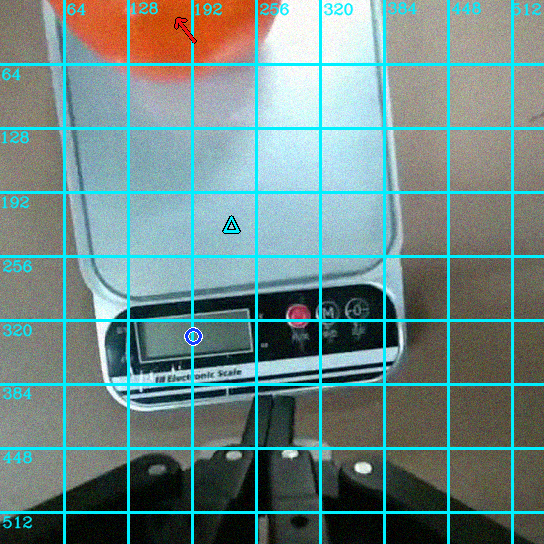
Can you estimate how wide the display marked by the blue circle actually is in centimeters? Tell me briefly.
Maybe 2.1 centimeters.
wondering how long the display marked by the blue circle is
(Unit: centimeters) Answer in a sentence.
I'd guess 5.4 centimeters.
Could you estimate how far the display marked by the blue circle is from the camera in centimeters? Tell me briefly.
21.3 centimeters.
